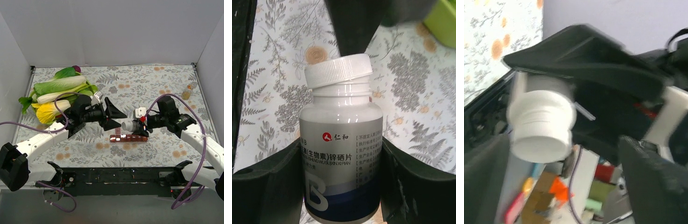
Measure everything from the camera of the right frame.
how far is the cap near (540, 118) away from the gripper tips
Give it in cm. Just the number.

2.1

